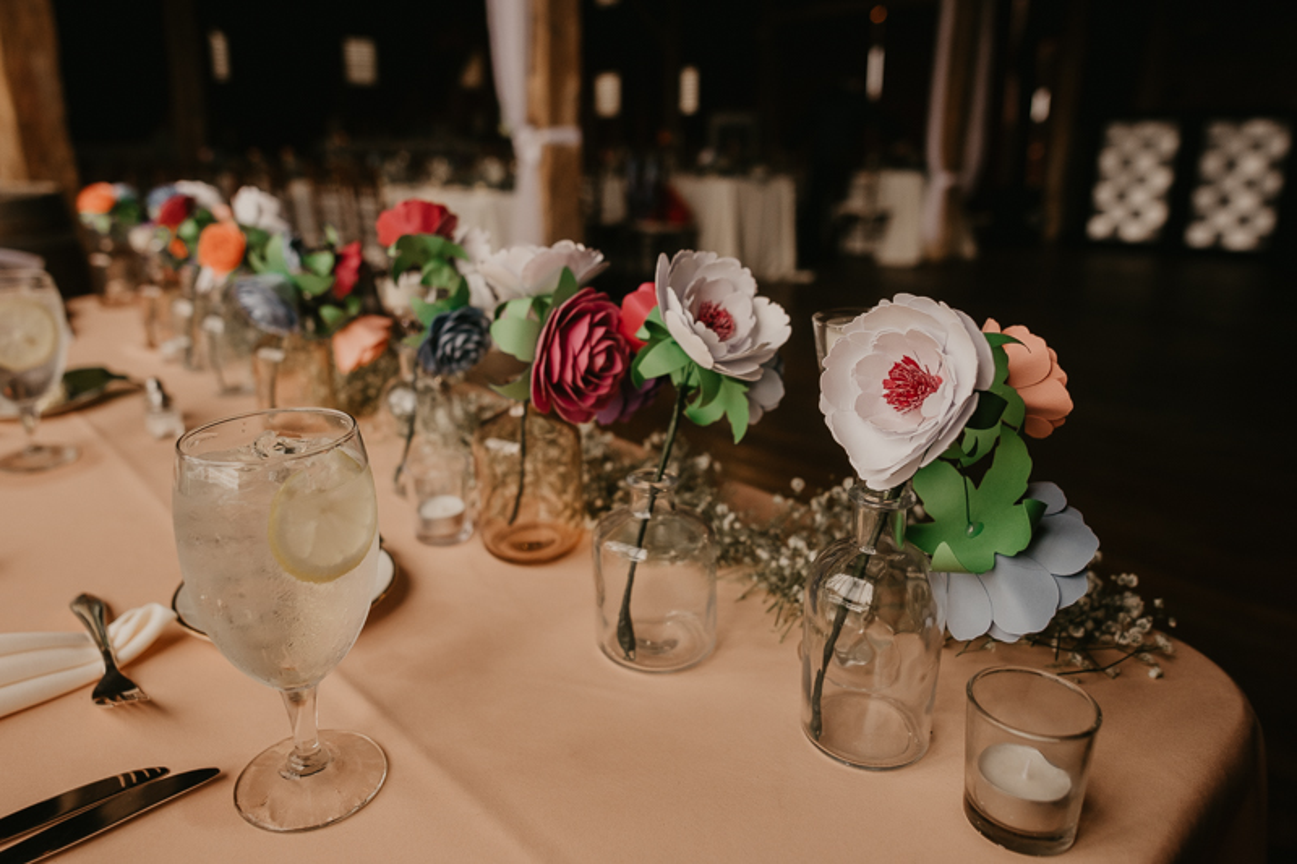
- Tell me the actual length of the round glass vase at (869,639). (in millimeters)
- about 123mm
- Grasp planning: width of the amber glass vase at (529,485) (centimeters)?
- about 6.5cm
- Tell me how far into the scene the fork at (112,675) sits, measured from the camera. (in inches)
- about 19.2in
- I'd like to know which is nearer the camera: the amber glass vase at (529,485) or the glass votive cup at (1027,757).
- the glass votive cup
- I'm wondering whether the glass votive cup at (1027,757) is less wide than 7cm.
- yep
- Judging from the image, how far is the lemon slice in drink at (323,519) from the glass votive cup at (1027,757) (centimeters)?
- about 29.1cm
